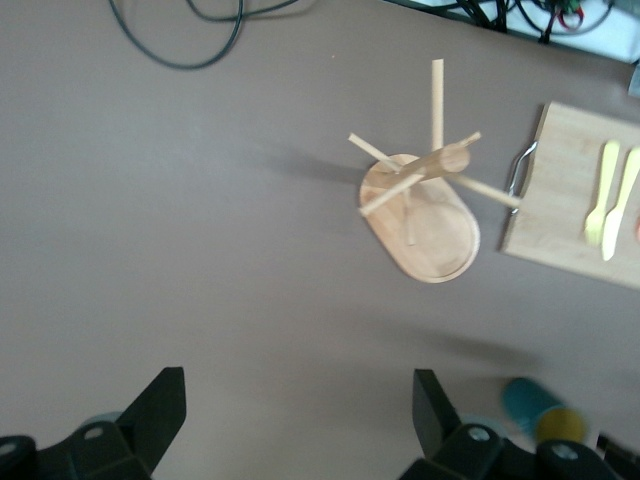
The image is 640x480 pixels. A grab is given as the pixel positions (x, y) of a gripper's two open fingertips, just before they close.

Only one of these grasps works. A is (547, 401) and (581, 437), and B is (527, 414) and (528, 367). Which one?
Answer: A

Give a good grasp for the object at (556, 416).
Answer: [[554, 440], [557, 393]]

